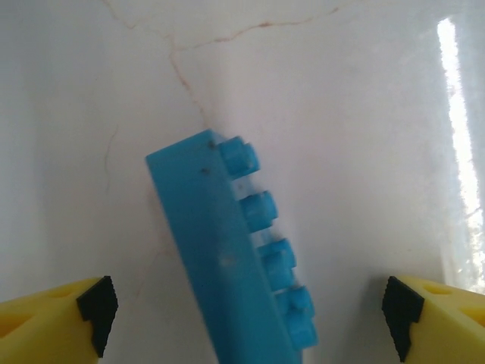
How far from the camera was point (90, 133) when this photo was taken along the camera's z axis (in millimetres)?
115

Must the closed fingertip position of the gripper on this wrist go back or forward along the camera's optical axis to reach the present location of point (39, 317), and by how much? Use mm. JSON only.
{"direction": "back", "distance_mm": 26}

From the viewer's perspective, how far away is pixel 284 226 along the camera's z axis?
101 millimetres

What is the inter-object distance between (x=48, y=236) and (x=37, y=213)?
1.1 centimetres

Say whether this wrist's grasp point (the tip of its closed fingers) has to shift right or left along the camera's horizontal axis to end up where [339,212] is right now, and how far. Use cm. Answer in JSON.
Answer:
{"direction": "right", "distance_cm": 3.0}

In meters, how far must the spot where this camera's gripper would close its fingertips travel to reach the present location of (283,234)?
0.022

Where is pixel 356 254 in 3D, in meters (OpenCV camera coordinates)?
(0.037, 0.024, 0.096)

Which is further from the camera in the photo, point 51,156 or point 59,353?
point 51,156

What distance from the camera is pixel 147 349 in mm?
111

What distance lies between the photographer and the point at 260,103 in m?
0.102

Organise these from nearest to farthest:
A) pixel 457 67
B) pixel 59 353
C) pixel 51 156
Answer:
pixel 59 353
pixel 457 67
pixel 51 156

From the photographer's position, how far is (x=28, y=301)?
0.075 m

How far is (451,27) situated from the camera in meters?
0.091

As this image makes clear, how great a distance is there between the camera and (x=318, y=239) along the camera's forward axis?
0.099 m

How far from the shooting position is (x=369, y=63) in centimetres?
9.5

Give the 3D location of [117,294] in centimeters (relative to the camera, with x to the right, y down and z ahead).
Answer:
(-4.8, 4.3, 11.4)

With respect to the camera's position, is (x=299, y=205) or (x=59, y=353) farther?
(x=299, y=205)

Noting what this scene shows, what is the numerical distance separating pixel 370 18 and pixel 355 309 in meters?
0.094

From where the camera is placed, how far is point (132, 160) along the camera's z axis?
0.366 ft

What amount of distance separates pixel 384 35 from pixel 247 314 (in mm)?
94

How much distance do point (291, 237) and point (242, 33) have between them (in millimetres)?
73

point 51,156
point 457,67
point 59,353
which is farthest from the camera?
point 51,156

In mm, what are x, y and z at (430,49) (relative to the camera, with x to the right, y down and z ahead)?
(58, -41, 92)

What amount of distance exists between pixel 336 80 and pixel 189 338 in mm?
104

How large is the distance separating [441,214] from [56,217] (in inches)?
5.47

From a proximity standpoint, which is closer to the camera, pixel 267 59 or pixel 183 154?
pixel 183 154

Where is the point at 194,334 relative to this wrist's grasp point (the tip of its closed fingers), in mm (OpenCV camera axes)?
(-19, 21, 14)
